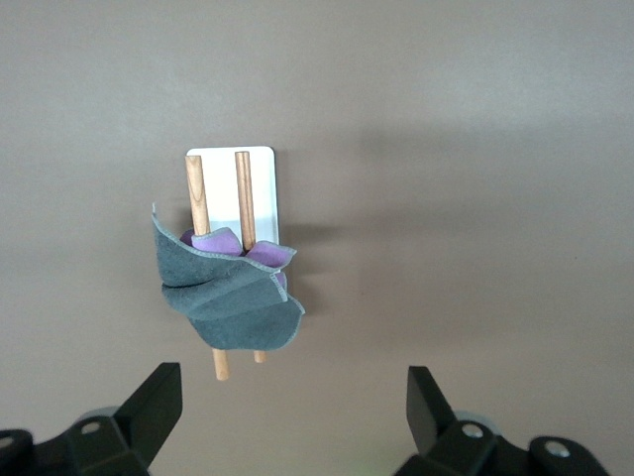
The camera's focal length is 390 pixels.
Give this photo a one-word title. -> Cloth
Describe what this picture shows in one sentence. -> Two wooden sticks lie across a white rectangular object on a plain greyish surface, with crumpled blue-grey and purple cloth draped over them and two black gripper fingers at the bottom edge.
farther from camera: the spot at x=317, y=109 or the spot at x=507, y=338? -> The spot at x=507, y=338.
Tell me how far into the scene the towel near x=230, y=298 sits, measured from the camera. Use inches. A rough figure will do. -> 15 inches.
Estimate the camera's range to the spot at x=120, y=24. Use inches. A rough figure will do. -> 17 inches.
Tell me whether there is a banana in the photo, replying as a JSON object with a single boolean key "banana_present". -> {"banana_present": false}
